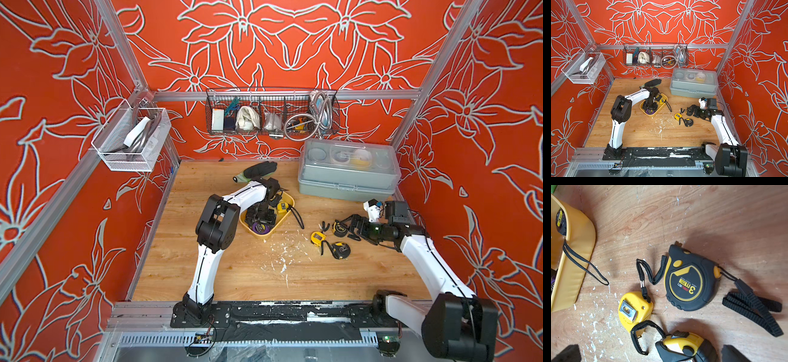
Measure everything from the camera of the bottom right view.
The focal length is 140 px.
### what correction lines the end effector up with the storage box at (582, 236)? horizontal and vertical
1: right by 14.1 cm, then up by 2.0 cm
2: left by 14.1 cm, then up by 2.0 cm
2

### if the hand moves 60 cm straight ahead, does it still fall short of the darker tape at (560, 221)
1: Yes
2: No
2

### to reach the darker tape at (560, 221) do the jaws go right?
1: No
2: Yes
1

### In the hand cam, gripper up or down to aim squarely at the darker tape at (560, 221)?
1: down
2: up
2

